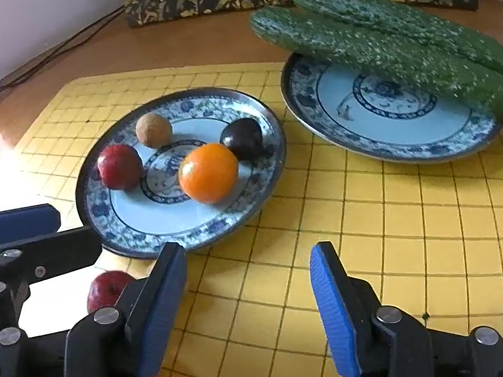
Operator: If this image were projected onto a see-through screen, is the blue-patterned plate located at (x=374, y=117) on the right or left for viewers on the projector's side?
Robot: Right
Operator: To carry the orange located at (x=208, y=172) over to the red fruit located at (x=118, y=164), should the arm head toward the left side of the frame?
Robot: Yes
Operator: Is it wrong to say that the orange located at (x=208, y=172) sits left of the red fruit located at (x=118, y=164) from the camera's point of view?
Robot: Yes
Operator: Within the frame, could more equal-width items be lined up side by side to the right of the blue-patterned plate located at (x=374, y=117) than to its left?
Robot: No
